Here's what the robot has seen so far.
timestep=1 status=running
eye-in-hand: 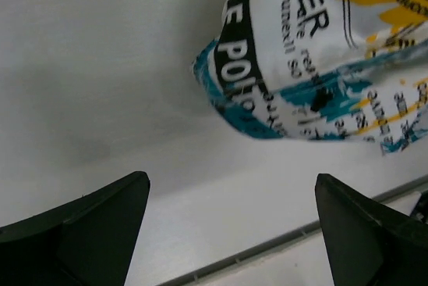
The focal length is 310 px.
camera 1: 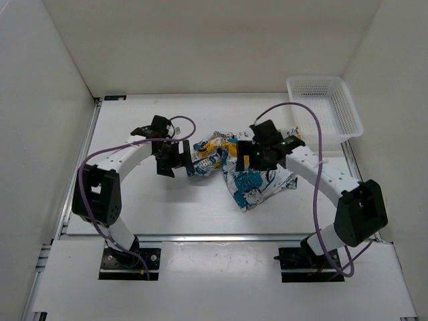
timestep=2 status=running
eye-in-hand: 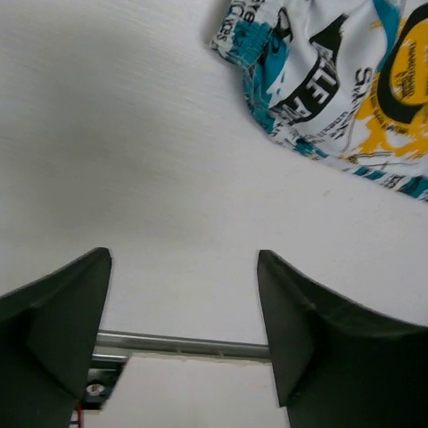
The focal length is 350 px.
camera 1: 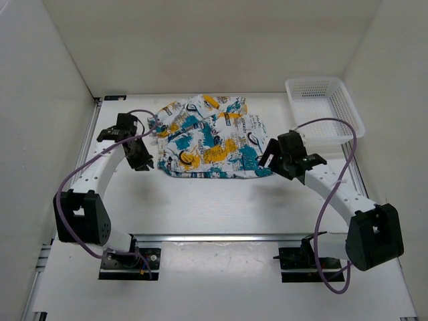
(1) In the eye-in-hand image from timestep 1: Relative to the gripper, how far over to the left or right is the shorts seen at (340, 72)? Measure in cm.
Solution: right by 4.7
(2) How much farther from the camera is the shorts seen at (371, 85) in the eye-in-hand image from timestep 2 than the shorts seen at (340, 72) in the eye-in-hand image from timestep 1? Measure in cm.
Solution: 6.7
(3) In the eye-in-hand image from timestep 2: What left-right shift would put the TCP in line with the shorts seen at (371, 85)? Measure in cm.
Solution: right by 10.4
